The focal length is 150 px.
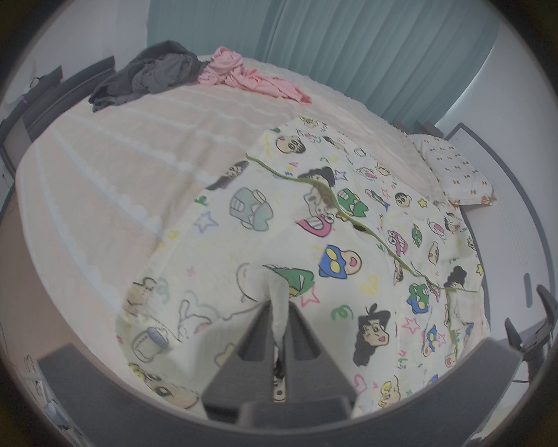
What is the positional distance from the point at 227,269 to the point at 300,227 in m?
0.08

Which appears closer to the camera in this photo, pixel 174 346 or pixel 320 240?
pixel 174 346

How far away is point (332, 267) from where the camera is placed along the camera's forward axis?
0.14m

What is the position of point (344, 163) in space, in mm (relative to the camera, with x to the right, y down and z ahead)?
(111, -99, 230)

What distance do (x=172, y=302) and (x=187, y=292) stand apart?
15mm

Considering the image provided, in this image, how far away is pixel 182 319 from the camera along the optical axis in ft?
0.29

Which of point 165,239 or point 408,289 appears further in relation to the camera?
point 408,289

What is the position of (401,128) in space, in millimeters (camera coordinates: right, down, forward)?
(1153, -879, 1002)

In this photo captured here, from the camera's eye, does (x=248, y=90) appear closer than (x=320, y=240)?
No

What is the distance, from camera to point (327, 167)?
0.20 m

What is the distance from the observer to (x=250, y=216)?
0.481ft

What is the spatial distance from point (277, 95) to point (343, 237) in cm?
44.1

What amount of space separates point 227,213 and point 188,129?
0.18 m

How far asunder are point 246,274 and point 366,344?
13.4 cm

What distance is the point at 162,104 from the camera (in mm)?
219

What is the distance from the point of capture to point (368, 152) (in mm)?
319

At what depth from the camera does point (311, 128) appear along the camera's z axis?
0.951 ft

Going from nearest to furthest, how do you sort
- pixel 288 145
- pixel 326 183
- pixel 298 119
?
pixel 326 183 < pixel 288 145 < pixel 298 119

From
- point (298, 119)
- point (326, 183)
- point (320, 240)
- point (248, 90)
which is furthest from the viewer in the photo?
point (248, 90)

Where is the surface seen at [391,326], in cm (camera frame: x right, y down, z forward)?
(12.1, 11.0, 11.7)

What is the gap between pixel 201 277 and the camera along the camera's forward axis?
0.11 meters

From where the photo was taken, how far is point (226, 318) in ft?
0.32

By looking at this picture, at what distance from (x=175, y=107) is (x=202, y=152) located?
0.607ft
